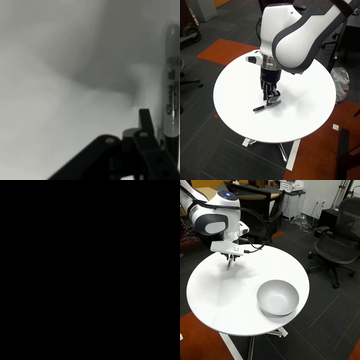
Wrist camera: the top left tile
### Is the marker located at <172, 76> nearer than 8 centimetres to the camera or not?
No

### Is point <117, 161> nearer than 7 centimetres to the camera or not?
No

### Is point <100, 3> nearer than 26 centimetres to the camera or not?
Yes

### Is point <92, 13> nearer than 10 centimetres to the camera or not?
No

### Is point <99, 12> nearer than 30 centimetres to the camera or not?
Yes

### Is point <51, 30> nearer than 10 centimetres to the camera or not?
No

